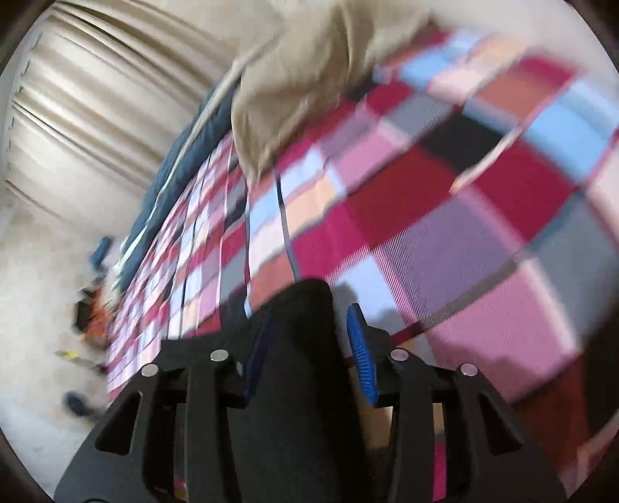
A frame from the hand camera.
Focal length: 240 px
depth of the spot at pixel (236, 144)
32 centimetres
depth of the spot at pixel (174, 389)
6 centimetres
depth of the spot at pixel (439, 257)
12 centimetres
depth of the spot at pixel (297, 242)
21 centimetres
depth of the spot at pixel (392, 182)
16 centimetres
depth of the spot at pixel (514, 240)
9 centimetres
